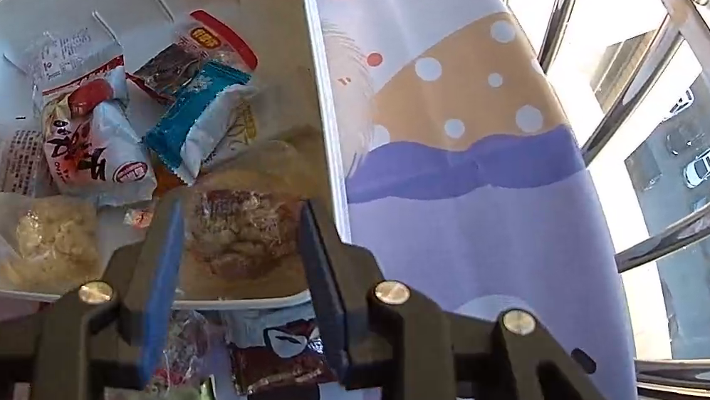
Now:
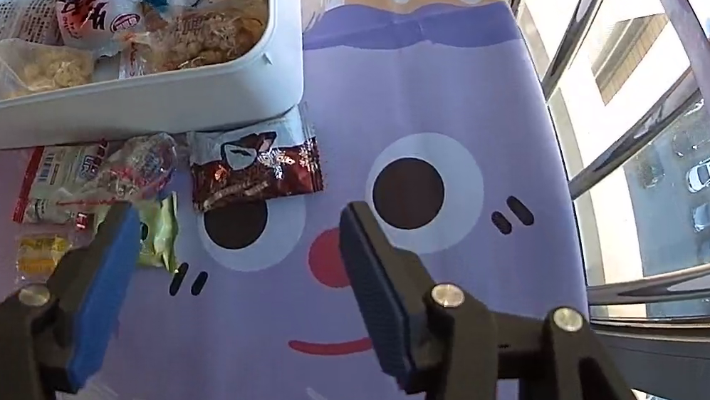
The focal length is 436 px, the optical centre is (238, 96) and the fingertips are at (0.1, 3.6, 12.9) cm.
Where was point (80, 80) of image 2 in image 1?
[85, 246]
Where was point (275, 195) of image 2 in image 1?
[328, 380]
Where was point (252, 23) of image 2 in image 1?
[297, 204]
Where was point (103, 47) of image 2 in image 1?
[105, 194]
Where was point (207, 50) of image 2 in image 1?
[244, 241]
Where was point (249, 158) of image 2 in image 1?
[299, 345]
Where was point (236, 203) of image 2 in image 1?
[284, 388]
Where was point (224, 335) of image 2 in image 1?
out of view
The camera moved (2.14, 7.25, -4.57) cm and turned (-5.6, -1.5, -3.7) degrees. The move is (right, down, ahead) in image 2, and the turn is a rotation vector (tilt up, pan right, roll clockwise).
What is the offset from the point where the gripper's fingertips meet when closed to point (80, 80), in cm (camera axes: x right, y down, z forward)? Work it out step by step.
Same point in image 1: (85, 246)
Lens distortion: too large to triangulate
Depth by eye ≈ 31.0 cm
Right of the camera ≈ -11.7 cm
Down from the camera ≈ -1.2 cm
Offset = (right, down, depth) - fingertips = (-11.7, -1.2, 31.0) - (0.1, 3.6, 12.9) = (-11.8, -4.8, 18.1) cm
Between the fingers? no
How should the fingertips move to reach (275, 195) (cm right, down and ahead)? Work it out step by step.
Same point in image 1: (328, 380)
Lens distortion: too large to triangulate
Depth by eye ≈ 24.2 cm
Right of the camera = (x - centre x) · depth / focal length = (275 - 238) · 24.2 / 436 = 2.1 cm
Down from the camera = (y - centre y) · depth / focal length = (195 - 96) · 24.2 / 436 = 5.5 cm
Offset = (right, down, depth) - fingertips = (2.1, 5.5, 24.2) - (0.1, 3.6, 12.9) = (2.0, 1.9, 11.3) cm
Between the fingers? no
